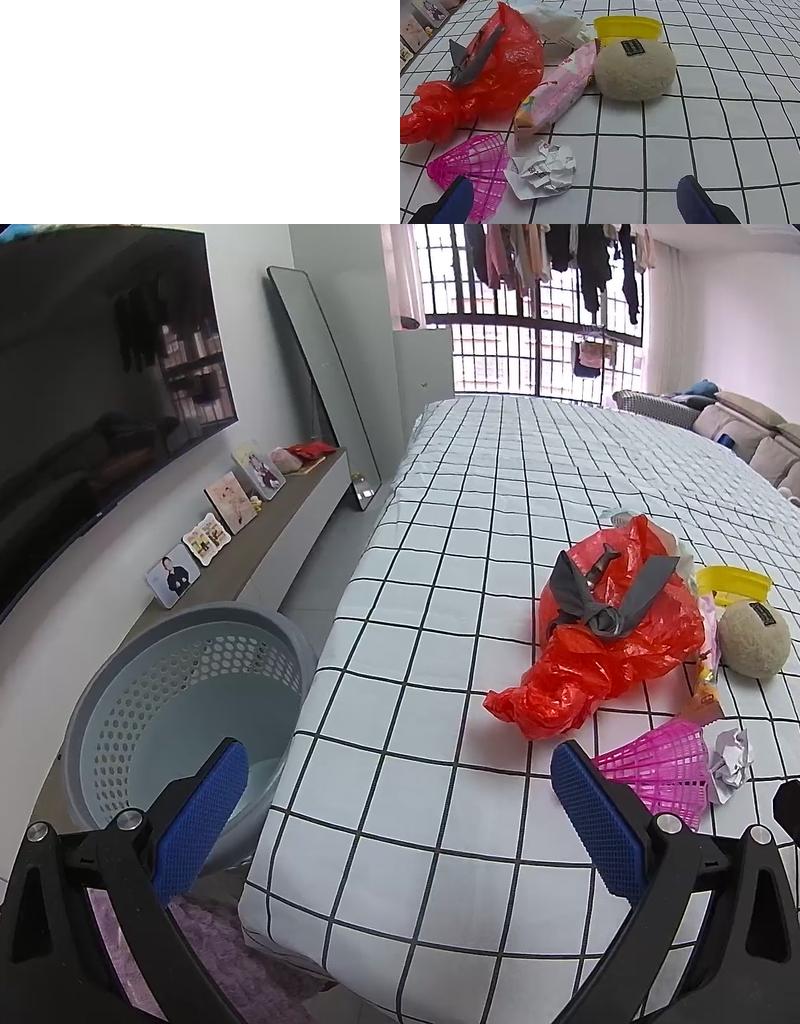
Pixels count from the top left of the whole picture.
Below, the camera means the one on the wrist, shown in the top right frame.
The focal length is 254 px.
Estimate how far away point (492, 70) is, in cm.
20.6
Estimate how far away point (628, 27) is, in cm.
22.6
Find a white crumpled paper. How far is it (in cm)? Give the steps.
Position in the image: (544, 171)
Endpoints: (508, 183), (574, 159)
Apparent span = sqrt((574 - 508)^2 + (183 - 159)^2) = 70 px
Real span: about 4.9 cm
Distance = focal length * real span / apparent span = 254 * 4.9 / 70 = 17.8 cm
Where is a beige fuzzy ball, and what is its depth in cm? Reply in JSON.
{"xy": [634, 70], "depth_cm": 20.0}
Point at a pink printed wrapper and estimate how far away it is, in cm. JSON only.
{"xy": [558, 89], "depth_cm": 21.0}
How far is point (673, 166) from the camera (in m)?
0.18
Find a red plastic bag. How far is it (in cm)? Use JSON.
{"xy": [492, 85], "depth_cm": 20.7}
